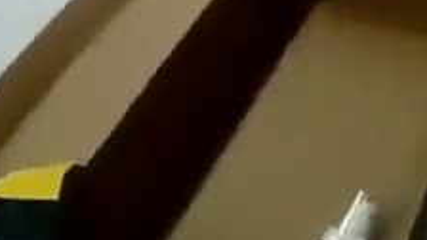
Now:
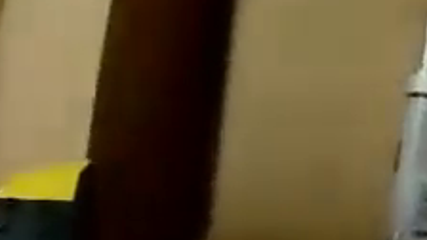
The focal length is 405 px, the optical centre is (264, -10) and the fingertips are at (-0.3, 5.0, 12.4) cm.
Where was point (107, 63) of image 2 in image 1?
[108, 147]
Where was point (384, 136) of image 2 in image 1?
out of view
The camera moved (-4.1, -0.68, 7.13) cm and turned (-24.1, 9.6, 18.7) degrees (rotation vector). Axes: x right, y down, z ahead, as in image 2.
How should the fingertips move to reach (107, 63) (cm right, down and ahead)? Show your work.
Match in image 1: (108, 147)
Lens distortion: too large to triangulate
Estimated depth ~ 13.0 cm
Right of the camera ~ -5.4 cm
Down from the camera ~ 2.5 cm
Offset = (right, down, depth) - fingertips = (-5.4, 2.5, 13.0) - (-0.3, 5.0, 12.4) = (-5.1, -2.5, 0.6) cm
Between the fingers? no
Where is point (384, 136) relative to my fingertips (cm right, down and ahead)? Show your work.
Match in image 1: out of view, so can't triangulate
Estimated depth ~ 18.7 cm
Right of the camera ~ 6.0 cm
Down from the camera ~ 7.3 cm
Offset = (right, down, depth) - fingertips = (6.0, 7.3, 18.7) - (-0.3, 5.0, 12.4) = (6.3, 2.3, 6.3) cm
Between the fingers? no
